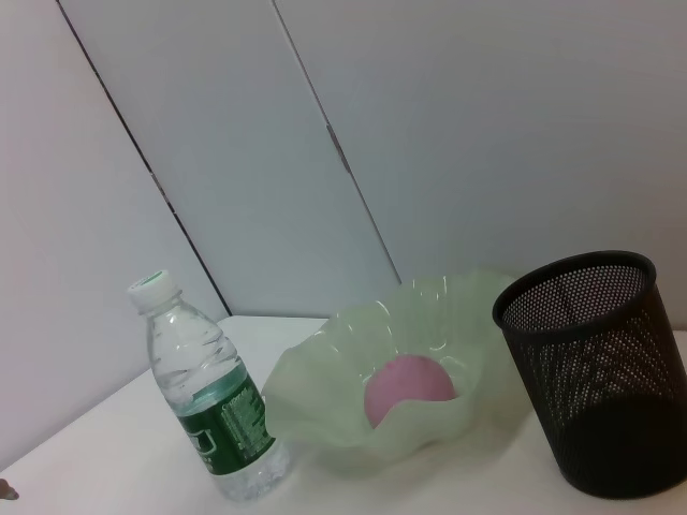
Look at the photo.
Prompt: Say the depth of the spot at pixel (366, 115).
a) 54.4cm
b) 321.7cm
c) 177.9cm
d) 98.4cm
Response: a

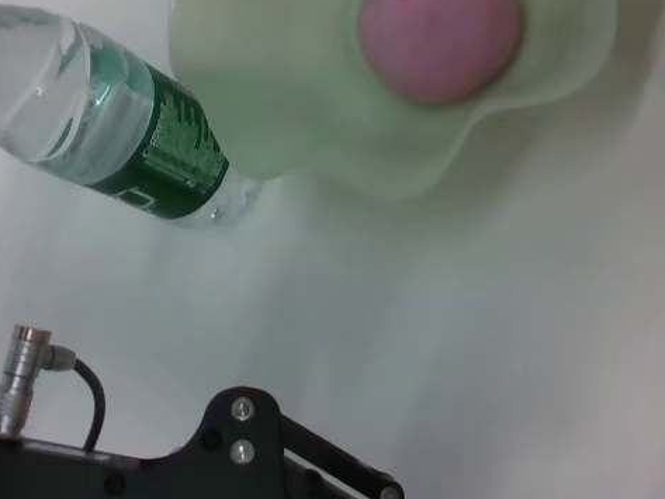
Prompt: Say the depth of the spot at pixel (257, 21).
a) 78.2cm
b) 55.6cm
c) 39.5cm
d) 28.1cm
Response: c

